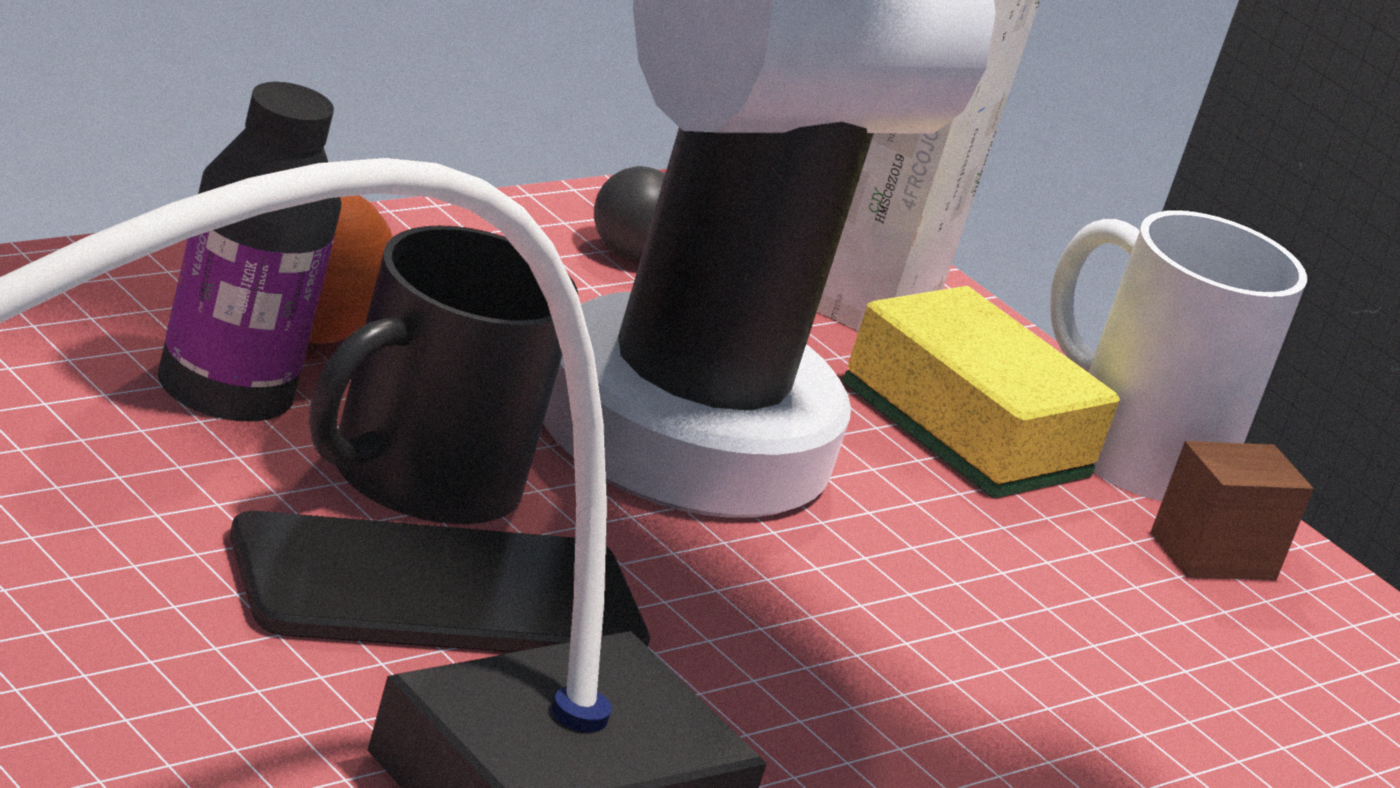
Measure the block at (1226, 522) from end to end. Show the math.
Actual span ≈ 5.8 cm
Endpoints: (1206, 577), (1256, 444)
Span in the image = √((1256 − 1206)² + (577 − 444)²) = 142 px
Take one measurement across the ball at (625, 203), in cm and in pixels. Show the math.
Actual span ≈ 3.6 cm
Endpoints: (612, 249), (636, 166)
Span in the image = √((636 − 612)² + (249 − 166)²) = 86 px
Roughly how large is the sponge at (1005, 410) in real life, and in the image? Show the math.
Actual span ≈ 11.4 cm
Endpoints: (866, 309), (1092, 473)
Span in the image = √((1092 − 866)² + (473 − 309)²) = 279 px
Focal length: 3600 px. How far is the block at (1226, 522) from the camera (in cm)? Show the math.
Depth = focal length × actual span / span in the image = 3600 × 5.8 / 142 = 147.0 cm
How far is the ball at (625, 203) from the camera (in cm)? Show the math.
Depth = focal length × actual span / span in the image = 3600 × 3.6 / 86 = 150.7 cm
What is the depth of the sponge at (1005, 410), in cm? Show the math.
Depth = focal length × actual span / span in the image = 3600 × 11.4 / 279 = 147.1 cm
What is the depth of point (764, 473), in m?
1.36
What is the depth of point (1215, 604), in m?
1.41
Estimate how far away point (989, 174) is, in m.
4.10
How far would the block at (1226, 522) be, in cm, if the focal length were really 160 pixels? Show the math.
Depth = focal length × actual span / span in the image = 160 × 5.8 / 142 = 6.5 cm
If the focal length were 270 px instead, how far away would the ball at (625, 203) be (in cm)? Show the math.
Depth = focal length × actual span / span in the image = 270 × 3.6 / 86 = 11.3 cm
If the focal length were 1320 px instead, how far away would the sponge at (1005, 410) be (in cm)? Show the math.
Depth = focal length × actual span / span in the image = 1320 × 11.4 / 279 = 53.9 cm
